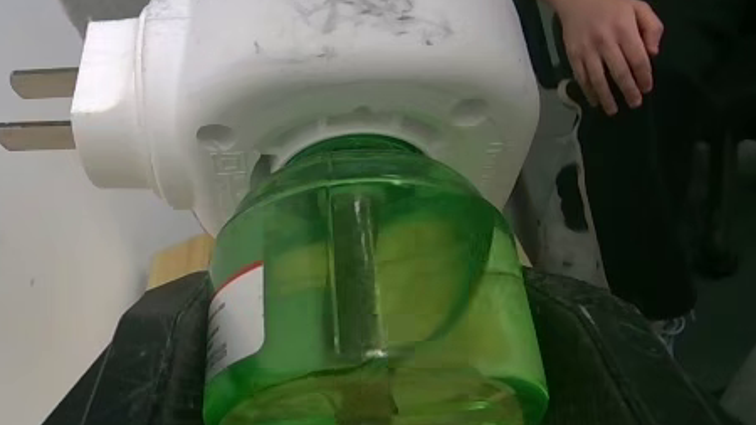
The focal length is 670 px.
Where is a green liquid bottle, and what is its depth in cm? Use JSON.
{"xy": [372, 335], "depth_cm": 6.5}
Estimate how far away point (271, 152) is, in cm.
9.2
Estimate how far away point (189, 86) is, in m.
0.09
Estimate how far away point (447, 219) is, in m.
0.07
